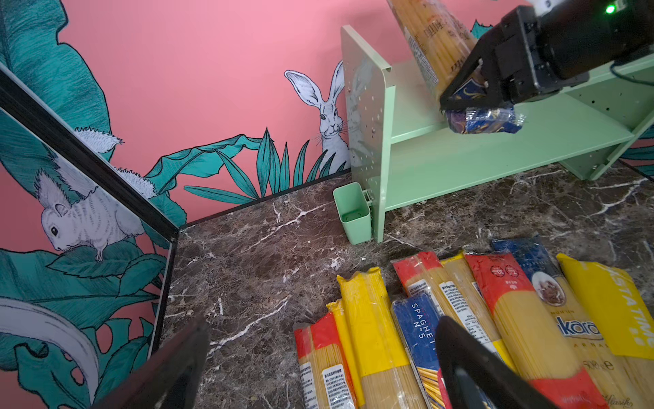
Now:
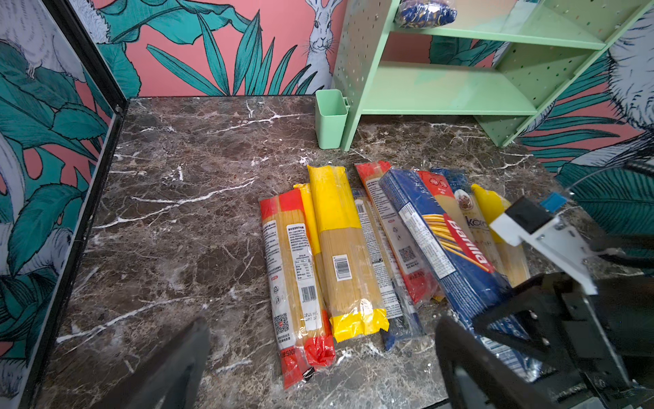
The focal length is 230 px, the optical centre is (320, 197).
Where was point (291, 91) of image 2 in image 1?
[314, 176]
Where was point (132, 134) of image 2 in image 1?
[181, 269]
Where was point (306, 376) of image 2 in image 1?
out of view
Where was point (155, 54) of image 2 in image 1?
[191, 190]
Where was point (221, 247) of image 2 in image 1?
[261, 398]
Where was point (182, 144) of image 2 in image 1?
[220, 270]
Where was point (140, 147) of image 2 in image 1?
[188, 282]
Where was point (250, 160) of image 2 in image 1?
[282, 275]
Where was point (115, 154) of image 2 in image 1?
[169, 296]
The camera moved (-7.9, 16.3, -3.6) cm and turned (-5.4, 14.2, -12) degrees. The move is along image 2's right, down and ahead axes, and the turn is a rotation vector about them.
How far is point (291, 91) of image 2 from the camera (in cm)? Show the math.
In image 1: (314, 176)
Lens distortion: small, but non-square pixels can throw off triangulation
Depth ≈ 71.3 cm
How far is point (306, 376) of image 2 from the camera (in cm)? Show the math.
In image 1: out of view, so can't triangulate
Depth ≈ 31.9 cm
